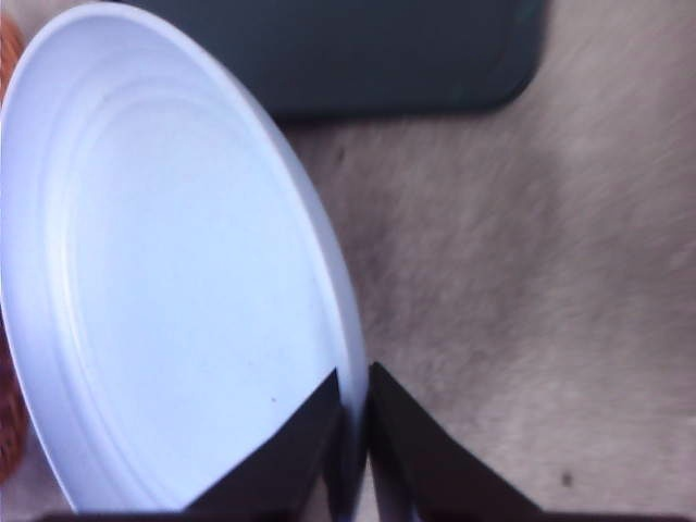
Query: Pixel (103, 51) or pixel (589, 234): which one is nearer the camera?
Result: Pixel (103, 51)
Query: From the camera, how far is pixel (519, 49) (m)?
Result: ~0.203 metres
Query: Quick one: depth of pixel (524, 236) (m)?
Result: ~0.199 metres
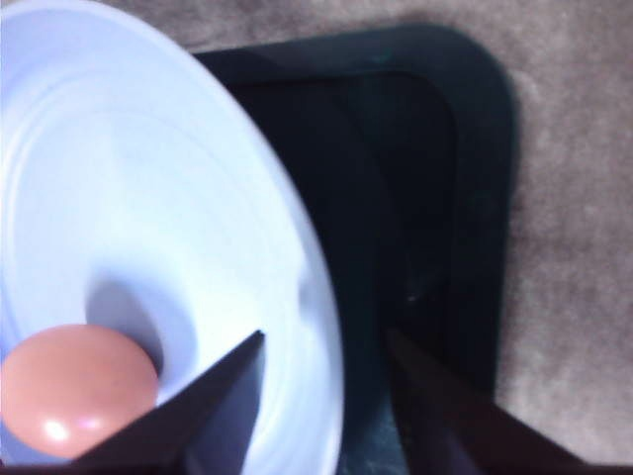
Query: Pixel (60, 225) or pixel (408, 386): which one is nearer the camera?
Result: Pixel (408, 386)
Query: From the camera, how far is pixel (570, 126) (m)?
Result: ~0.098 metres
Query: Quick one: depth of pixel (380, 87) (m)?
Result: ~0.111 metres
